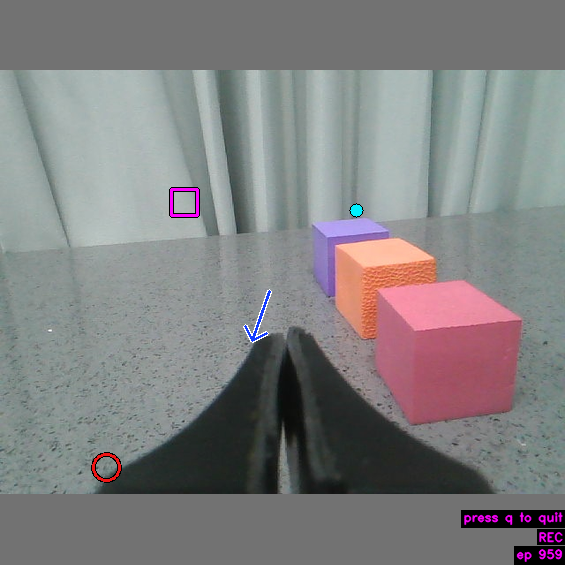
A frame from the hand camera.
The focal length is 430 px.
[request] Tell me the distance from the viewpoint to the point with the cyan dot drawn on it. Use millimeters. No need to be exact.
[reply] 722 mm.
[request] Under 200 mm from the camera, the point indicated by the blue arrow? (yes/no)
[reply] No.
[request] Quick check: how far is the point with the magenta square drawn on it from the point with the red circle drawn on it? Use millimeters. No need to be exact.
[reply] 460 mm.
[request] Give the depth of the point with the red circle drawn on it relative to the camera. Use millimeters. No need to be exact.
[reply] 225 mm.
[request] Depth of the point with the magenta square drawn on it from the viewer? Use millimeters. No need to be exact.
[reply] 639 mm.
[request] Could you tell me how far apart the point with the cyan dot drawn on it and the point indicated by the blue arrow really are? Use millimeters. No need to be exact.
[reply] 433 mm.
